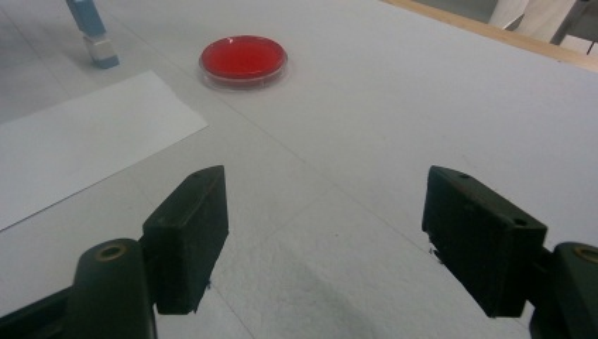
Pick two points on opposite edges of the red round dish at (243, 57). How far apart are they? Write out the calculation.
Real size ≈ 7.5 cm
Edges: (200, 57), (285, 57)
Size in pixels = 285 − 200 = 85 px
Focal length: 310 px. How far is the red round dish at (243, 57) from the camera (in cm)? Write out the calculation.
Distance from the camera = focal length × real size / size in pixels = 310 × 7.5 / 85 = 27.4 cm
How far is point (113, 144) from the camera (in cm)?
21.4
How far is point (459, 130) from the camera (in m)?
0.23
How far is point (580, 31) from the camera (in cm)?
122.3
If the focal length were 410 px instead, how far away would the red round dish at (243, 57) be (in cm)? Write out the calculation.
Distance from the camera = focal length × real size / size in pixels = 410 × 7.5 / 85 = 36.2 cm
